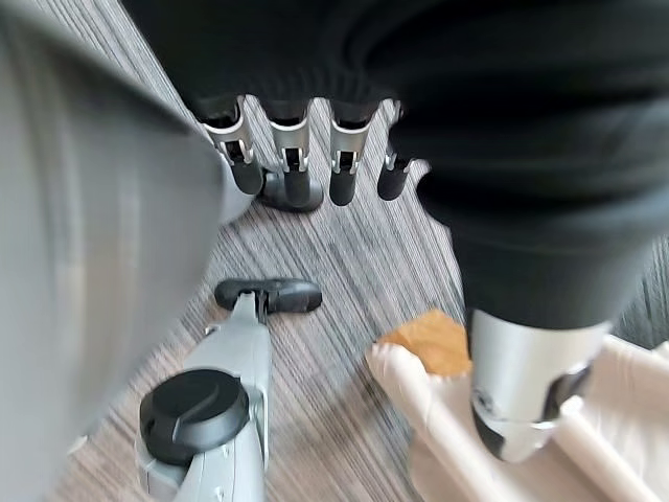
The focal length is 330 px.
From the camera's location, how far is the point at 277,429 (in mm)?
687

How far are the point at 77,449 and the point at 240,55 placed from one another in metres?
0.814

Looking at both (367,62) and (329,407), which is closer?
(367,62)

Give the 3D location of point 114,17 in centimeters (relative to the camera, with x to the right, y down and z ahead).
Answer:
(-32.8, -36.5, 47.0)

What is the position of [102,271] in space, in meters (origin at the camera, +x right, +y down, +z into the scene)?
(-0.105, 0.001, 0.145)

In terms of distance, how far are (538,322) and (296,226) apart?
0.544m

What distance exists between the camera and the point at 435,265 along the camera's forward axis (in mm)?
654

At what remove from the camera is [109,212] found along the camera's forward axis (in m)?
0.144

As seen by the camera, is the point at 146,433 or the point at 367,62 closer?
the point at 367,62

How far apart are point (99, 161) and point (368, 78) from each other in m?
0.126

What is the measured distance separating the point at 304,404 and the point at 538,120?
712 millimetres

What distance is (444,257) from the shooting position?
65.2 centimetres

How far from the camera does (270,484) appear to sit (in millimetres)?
721

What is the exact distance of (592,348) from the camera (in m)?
0.070

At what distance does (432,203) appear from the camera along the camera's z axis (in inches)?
2.80

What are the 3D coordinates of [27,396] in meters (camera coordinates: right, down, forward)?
(-0.112, 0.045, 0.116)

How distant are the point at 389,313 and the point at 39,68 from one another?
0.614 metres

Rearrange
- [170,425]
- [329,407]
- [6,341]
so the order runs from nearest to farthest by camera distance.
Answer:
[6,341], [170,425], [329,407]

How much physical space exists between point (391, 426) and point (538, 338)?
752mm

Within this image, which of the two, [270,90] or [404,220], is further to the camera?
[404,220]

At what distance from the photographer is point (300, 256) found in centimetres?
60.6

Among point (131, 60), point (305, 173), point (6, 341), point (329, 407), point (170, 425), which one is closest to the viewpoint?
point (6, 341)

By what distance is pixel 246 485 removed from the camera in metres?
0.214
